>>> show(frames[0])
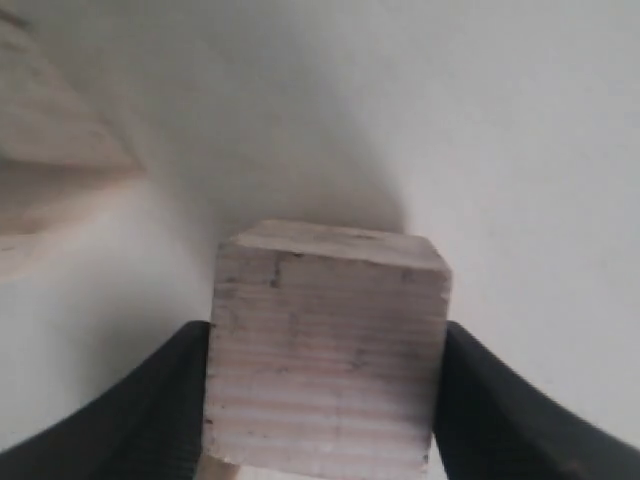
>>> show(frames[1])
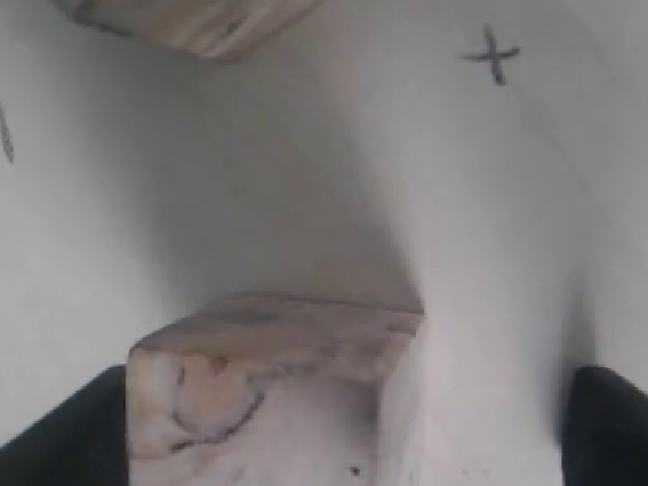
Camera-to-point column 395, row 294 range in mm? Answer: 133
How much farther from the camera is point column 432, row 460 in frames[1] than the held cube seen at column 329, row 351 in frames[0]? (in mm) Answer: 39
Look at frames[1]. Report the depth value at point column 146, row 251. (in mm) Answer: 150
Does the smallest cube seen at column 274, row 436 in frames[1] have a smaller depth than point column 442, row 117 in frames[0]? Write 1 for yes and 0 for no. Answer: 1
